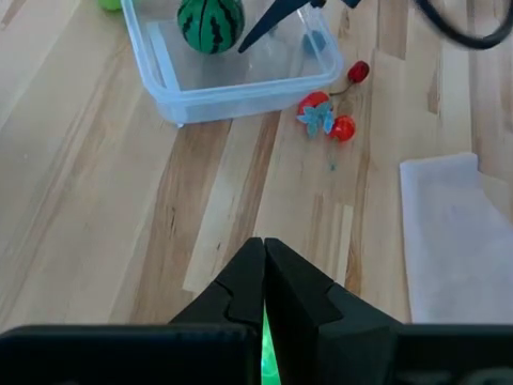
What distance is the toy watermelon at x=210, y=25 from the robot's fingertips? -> approximately 26 centimeters
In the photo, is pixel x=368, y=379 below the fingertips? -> yes
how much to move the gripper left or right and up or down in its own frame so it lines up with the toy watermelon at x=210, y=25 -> left: 4 centimeters, then up: 9 centimeters
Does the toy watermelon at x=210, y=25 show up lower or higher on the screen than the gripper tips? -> higher
